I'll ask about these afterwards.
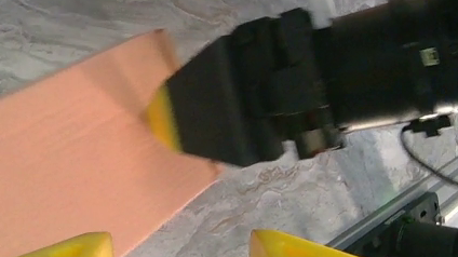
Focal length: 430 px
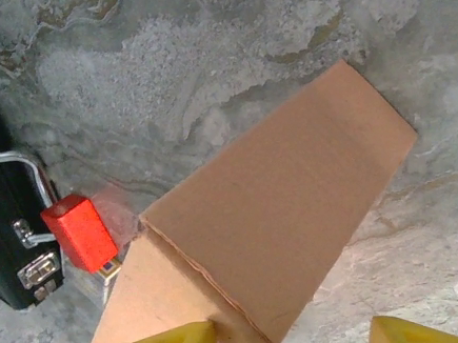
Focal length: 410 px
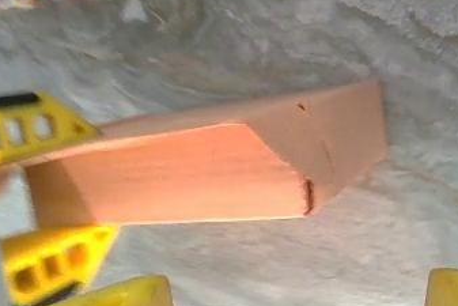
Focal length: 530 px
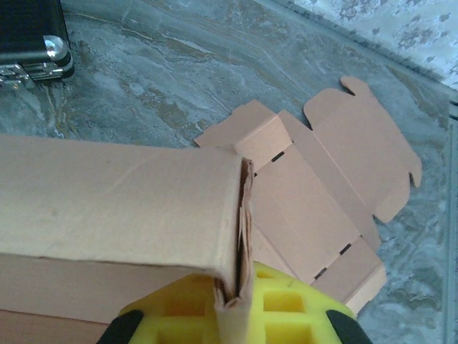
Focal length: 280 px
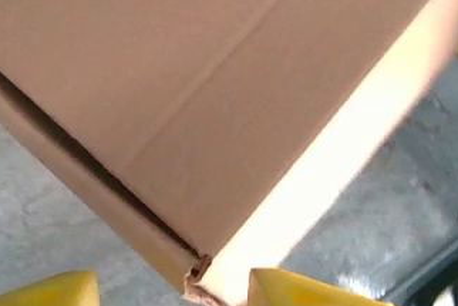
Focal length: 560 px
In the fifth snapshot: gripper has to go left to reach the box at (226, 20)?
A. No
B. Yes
A.
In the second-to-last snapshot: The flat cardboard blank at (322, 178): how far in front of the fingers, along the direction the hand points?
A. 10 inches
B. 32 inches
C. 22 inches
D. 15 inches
A.
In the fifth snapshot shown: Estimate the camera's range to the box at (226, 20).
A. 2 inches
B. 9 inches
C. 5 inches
C.
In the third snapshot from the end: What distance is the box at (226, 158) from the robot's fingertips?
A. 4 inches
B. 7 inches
A.
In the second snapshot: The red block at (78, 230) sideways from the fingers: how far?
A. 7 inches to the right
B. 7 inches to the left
B.
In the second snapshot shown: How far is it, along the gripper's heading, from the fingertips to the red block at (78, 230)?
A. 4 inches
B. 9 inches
B.
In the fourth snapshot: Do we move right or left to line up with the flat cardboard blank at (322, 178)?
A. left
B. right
B.
